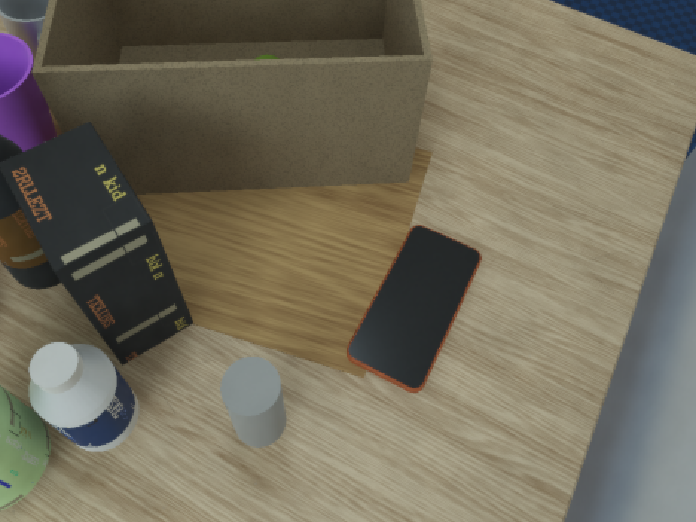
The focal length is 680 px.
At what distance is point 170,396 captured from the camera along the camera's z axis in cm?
56.3

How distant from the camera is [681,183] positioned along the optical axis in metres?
0.861

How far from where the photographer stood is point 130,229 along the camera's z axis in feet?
1.420

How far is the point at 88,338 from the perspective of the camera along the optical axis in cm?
58.2

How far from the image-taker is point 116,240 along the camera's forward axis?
43.1 cm

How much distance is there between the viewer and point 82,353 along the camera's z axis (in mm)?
473

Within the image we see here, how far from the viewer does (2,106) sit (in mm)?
570

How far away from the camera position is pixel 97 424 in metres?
0.491

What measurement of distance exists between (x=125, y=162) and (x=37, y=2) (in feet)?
0.767

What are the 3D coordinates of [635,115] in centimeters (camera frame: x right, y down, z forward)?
(30.7, -15.5, 71.4)

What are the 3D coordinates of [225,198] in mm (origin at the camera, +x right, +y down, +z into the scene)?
(-117, -60, 649)
